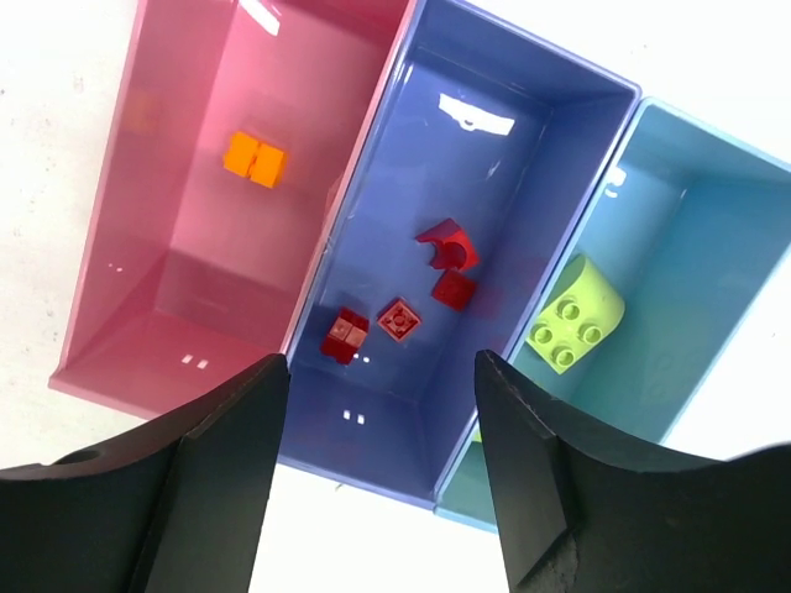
**Question:** Sliding the orange brick at (270,159) straight sideways out of the frame, which way is the longer trip, left or right?
**Answer:** Right.

**Question:** A gripper sweeps horizontally across the image from the right edge to the left edge. Which does it pass first, the red lego at (399,320) or the orange brick at (270,159)?
**Answer:** The red lego.

